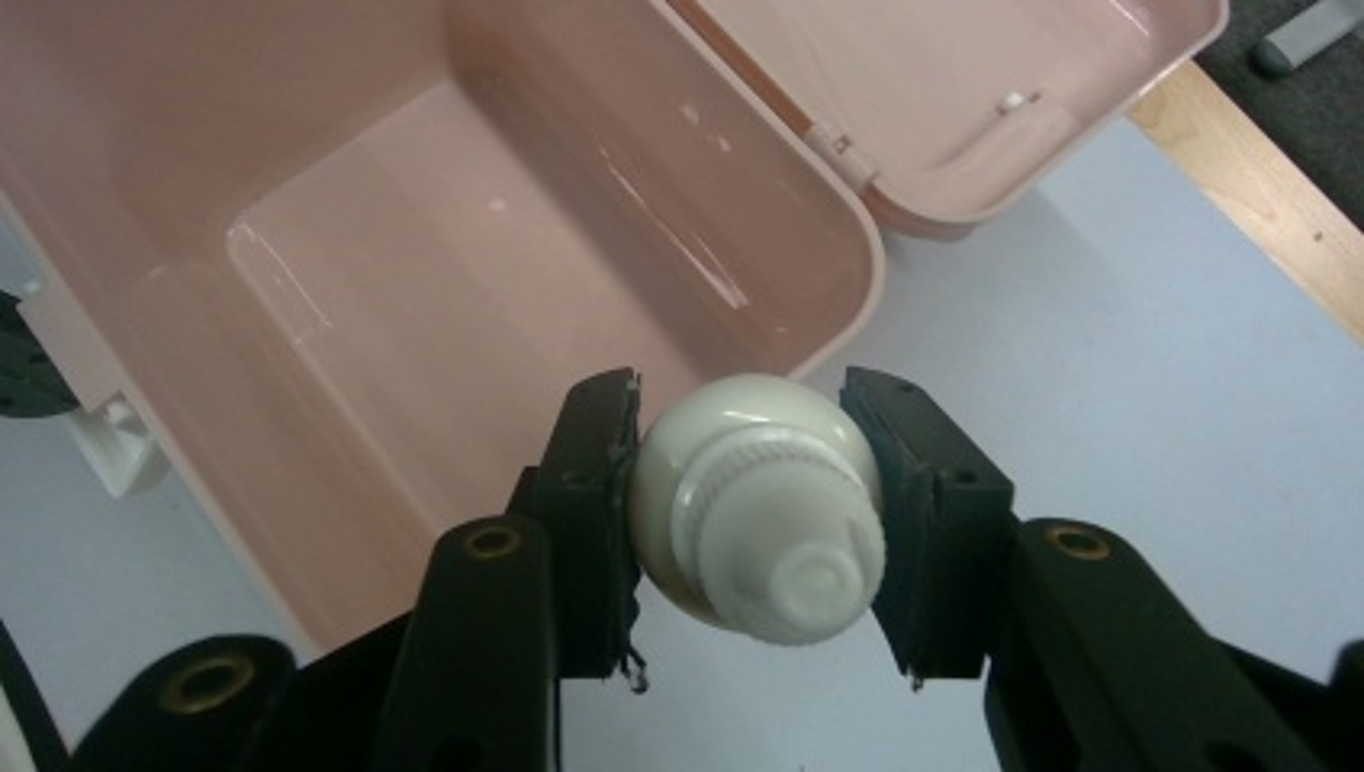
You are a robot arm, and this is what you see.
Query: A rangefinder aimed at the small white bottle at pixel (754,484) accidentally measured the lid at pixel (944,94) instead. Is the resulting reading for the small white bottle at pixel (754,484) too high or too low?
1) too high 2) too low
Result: 1) too high
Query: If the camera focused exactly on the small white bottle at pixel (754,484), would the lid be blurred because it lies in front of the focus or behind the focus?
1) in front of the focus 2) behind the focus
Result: 2) behind the focus
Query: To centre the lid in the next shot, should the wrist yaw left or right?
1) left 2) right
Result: 2) right
